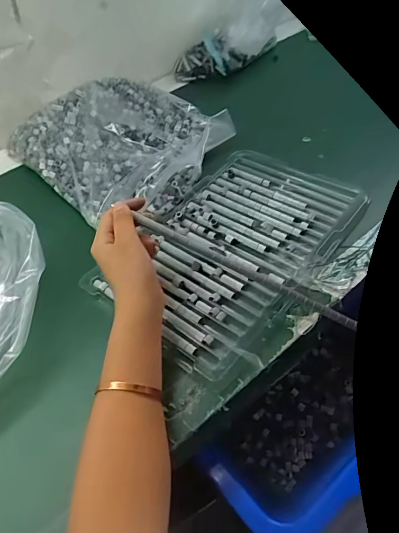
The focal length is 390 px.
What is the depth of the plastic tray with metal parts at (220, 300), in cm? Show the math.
Edges: (135, 214), (363, 214)
Actual size: about 27.0 cm
Size in the image = 363 - 135 = 228 px
Distance = focal length * actual size / size in the image = 390 * 27.0 / 228 = 46.2 cm
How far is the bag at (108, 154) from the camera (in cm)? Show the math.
Edges: (190, 102), (87, 223)
Actual size: about 23.1 cm
Size in the image = sqrt((190 - 87)^2 + (223 - 102)^2) = 159 px
Distance = focal length * actual size / size in the image = 390 * 23.1 / 159 = 56.7 cm
